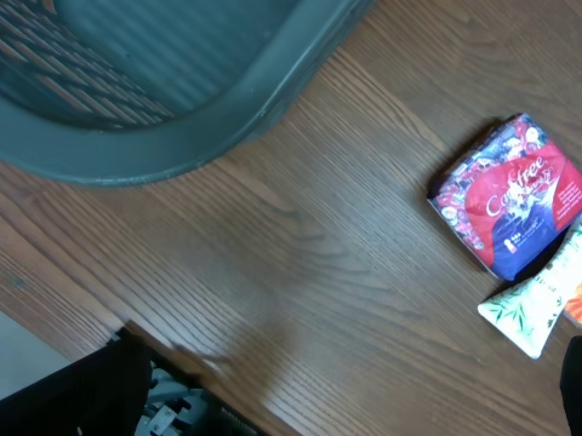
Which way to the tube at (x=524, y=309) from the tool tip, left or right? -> Easy: right.
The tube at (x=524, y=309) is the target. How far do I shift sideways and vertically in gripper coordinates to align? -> Move the gripper 17.8 centimeters to the right and 18.8 centimeters down.
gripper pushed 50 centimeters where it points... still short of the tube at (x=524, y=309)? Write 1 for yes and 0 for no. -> 0
